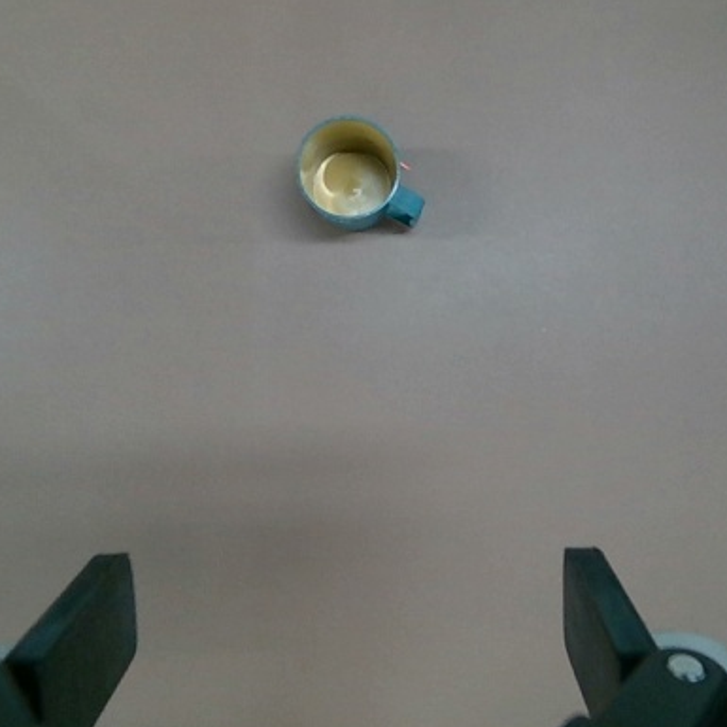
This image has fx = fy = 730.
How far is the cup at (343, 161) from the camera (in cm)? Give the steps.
Actual size ≈ 9.8 cm
Edge pixels: (323, 122), (377, 223)
Apparent size = √((377 − 323)² + (223 − 122)²) = 115 px
Depth = focal length × actual size / apparent size = 730 × 9.8 / 115 = 62.2 cm
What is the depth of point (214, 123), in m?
0.672
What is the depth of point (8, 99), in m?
0.672
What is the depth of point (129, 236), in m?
0.667
